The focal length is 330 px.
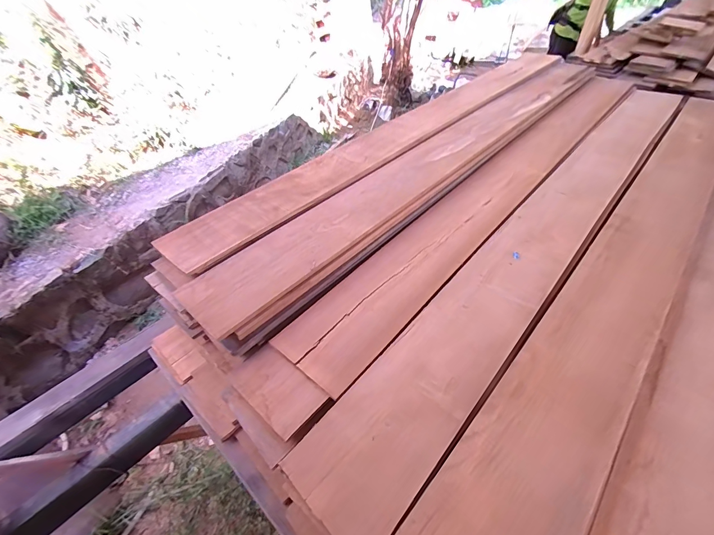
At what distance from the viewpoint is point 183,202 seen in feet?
7.253

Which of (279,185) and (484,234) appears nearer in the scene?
(484,234)

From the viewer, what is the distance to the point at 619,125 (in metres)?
1.434

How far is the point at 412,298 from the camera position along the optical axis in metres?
0.769

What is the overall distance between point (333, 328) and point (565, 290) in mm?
542

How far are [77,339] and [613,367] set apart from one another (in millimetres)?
2380

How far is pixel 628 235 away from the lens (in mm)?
904

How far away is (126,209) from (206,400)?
1916 mm

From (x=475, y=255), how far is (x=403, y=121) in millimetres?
802

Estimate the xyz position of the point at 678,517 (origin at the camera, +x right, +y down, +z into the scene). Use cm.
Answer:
(48.3, 37.6, 50.1)

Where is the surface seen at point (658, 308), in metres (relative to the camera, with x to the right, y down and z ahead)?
(0.639, 0.088, 0.707)

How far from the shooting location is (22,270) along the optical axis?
5.776 feet

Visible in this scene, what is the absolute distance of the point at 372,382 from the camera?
0.633 meters

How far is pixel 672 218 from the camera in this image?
0.935 m

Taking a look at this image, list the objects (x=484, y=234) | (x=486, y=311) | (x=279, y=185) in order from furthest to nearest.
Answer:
1. (x=279, y=185)
2. (x=484, y=234)
3. (x=486, y=311)

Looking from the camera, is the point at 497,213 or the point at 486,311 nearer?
the point at 486,311

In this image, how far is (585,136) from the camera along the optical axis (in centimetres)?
136.7

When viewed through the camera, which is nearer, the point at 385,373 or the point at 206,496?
the point at 385,373

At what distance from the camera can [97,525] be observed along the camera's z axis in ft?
3.945

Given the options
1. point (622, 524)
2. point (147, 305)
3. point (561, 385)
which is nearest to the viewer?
point (622, 524)

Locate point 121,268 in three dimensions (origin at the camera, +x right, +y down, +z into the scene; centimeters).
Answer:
(-134.6, 0.8, 190.8)

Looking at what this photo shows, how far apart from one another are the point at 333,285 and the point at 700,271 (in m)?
0.924

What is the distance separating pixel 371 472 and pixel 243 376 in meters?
0.312
